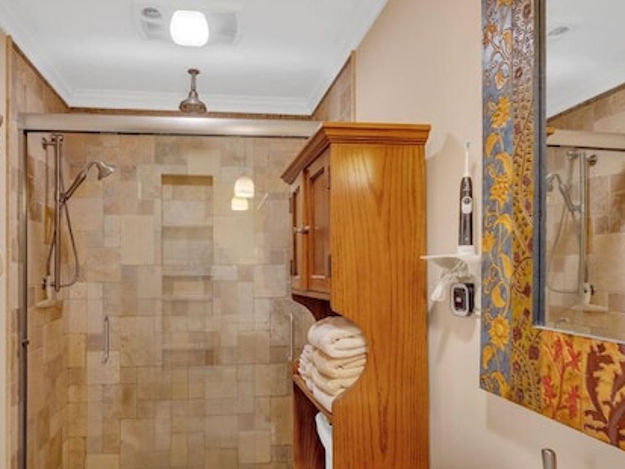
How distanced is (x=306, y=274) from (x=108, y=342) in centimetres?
135

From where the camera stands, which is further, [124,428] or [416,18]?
[124,428]

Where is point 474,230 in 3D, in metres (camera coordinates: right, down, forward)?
(0.39, -0.01, 1.23)

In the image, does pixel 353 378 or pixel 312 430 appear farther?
pixel 312 430

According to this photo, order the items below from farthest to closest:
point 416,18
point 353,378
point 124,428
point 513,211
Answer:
1. point 124,428
2. point 416,18
3. point 353,378
4. point 513,211

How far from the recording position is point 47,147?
7.09 feet

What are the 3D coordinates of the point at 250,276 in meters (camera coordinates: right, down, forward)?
(-0.35, 0.24, 2.56)

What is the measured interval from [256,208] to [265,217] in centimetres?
7

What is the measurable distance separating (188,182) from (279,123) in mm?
613

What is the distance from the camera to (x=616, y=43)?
0.85 metres

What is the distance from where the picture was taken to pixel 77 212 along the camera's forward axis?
234 cm

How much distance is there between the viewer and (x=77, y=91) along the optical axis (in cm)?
267

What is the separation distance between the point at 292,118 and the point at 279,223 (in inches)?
33.2

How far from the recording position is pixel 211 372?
2.48m

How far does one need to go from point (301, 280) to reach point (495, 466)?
850 millimetres

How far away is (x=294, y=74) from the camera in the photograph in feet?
8.65

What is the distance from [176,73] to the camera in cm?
251

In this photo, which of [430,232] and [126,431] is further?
[126,431]

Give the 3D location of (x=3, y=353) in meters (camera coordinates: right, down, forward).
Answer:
(-1.29, 0.49, 1.74)

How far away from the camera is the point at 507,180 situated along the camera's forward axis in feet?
3.52

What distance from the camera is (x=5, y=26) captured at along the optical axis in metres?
1.81

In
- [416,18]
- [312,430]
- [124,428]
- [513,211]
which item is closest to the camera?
[513,211]

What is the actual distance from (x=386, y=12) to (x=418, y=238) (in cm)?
95
